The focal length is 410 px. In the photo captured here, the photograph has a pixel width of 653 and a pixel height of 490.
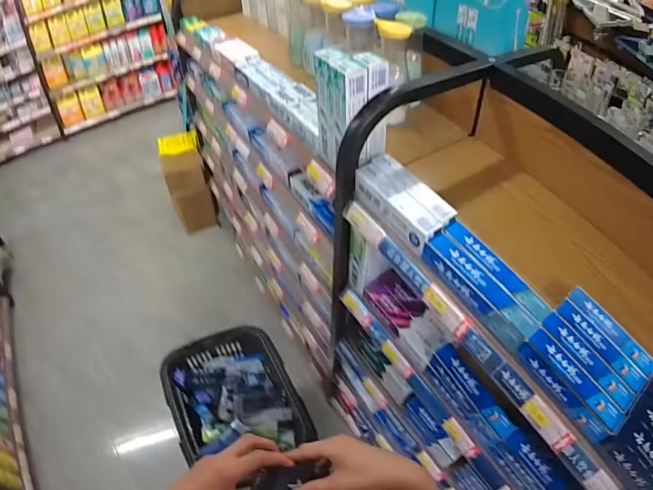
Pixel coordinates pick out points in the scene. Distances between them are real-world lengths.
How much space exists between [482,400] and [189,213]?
1.841 meters

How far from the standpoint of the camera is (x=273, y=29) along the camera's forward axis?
1291 millimetres

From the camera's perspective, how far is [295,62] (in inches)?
42.10

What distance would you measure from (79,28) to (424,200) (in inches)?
109.45

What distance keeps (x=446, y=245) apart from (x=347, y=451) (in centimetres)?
33.1

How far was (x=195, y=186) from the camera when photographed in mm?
2039

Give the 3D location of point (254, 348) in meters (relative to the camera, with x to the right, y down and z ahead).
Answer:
(-0.237, 0.355, 1.356)

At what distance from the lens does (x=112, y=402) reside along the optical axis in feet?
6.383

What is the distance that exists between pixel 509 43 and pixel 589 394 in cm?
72.2

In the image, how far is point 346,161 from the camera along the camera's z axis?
704 mm

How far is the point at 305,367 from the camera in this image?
67.11 inches

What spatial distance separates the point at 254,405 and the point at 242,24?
1415 mm

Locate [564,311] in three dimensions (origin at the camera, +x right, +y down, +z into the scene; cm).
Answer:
(34.3, 10.4, 51.4)

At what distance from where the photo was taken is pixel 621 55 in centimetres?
170.2

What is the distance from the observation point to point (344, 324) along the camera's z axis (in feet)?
3.681

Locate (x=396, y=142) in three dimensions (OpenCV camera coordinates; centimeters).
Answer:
(16.7, -23.6, 93.7)

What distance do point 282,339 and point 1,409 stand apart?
1.347 metres

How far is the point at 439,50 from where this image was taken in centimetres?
82.7
